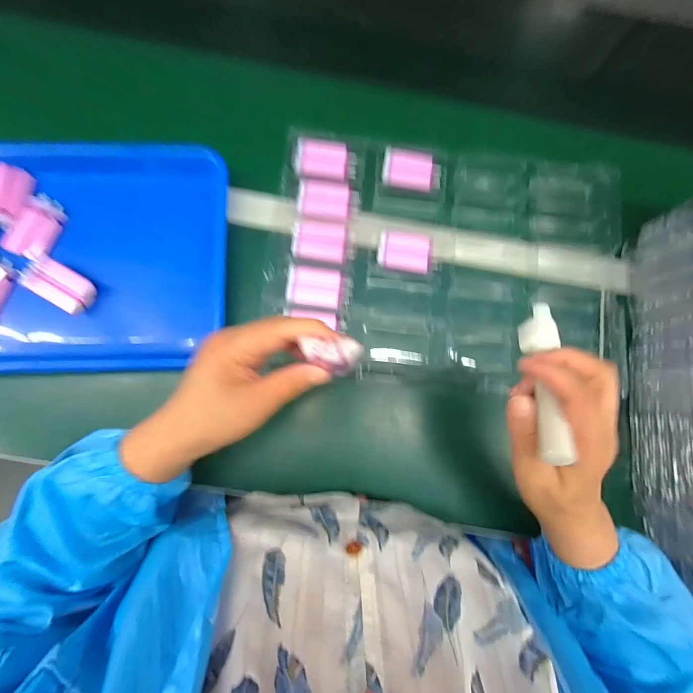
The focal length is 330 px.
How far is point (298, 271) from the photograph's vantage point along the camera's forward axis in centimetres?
37.0

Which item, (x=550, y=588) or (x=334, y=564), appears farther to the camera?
(x=550, y=588)

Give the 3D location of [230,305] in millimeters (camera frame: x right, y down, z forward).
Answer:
(-130, -47, 372)

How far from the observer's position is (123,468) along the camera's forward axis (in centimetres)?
23.2

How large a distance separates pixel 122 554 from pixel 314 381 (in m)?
0.197

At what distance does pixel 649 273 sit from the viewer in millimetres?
390

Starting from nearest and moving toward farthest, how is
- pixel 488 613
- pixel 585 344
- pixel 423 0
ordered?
pixel 488 613
pixel 585 344
pixel 423 0

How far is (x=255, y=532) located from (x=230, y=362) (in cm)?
13.0

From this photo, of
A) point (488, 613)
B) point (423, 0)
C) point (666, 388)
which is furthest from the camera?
point (423, 0)

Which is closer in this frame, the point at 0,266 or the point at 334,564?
the point at 334,564

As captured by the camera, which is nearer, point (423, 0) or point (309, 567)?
point (309, 567)

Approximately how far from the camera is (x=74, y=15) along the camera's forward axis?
1.501 meters

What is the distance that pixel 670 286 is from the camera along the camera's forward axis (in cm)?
35.9

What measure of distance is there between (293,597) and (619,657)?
9.98 inches

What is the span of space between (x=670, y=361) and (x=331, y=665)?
1.369 ft

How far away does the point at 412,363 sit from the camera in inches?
15.17

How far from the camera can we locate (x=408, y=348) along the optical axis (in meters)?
0.387

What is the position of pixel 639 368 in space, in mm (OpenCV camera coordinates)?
(338, 26, 381)

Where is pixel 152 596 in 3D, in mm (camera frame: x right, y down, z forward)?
(-118, 152, 200)

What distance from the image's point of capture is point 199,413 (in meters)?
0.217

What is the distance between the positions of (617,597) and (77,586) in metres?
0.395

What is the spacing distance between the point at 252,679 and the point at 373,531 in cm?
11.8

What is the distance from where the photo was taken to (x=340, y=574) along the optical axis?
226 millimetres
